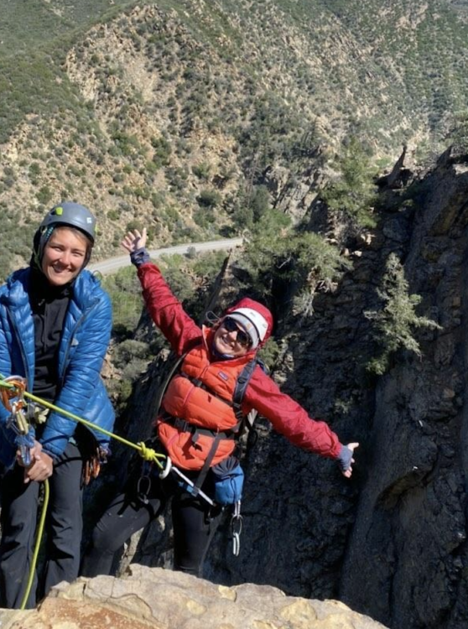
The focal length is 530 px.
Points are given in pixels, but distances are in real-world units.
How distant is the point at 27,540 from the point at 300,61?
225 ft

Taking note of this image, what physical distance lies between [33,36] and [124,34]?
16.7 meters

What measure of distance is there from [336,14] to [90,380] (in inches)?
3360

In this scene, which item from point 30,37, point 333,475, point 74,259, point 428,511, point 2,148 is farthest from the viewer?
point 30,37

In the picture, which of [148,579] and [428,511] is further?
[428,511]

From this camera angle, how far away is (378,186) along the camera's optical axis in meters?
13.9

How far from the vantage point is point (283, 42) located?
207 feet

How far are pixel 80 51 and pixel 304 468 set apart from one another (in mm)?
44273

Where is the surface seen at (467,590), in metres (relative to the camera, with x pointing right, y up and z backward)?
(3.12, -3.70, -7.56)

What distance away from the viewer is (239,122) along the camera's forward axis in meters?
49.4

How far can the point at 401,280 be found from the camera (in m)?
11.0

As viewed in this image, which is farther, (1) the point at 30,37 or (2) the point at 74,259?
(1) the point at 30,37

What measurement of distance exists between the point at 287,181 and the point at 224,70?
15050 millimetres

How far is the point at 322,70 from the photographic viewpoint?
65.4 m

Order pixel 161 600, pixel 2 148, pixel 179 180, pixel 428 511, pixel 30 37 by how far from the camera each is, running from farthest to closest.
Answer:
pixel 30 37 > pixel 179 180 > pixel 2 148 > pixel 428 511 > pixel 161 600

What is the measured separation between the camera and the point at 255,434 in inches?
178

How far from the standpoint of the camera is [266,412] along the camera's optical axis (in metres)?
4.00

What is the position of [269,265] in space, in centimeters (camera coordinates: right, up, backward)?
(97, 137, -1468)

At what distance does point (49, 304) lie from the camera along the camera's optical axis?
136 inches

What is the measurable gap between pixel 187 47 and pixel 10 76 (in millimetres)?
18399

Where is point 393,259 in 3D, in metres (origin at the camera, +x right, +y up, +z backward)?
(3.40, 1.19, -11.51)

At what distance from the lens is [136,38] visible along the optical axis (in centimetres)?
4778

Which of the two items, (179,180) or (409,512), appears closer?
(409,512)
